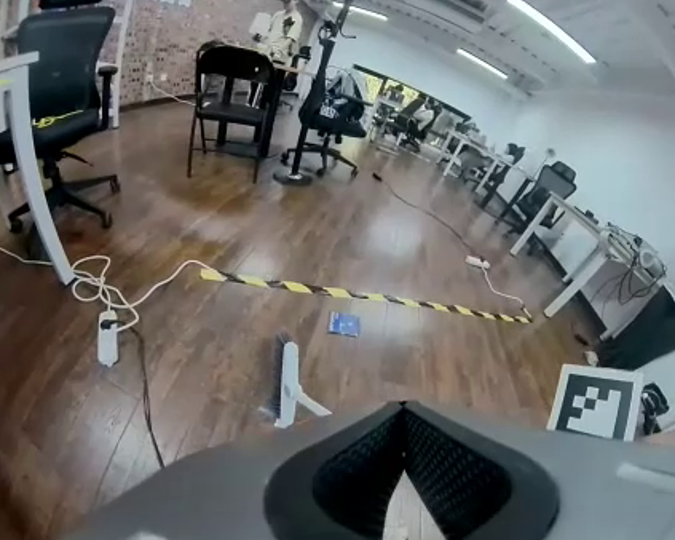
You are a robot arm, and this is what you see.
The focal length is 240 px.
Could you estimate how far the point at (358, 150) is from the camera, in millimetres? about 3091 mm
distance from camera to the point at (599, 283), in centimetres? about 157.6 cm
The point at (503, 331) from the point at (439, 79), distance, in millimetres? about 6043 mm
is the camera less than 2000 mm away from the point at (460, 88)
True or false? false
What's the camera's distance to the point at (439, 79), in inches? about 176.9 in
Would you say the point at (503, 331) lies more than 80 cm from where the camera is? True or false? true
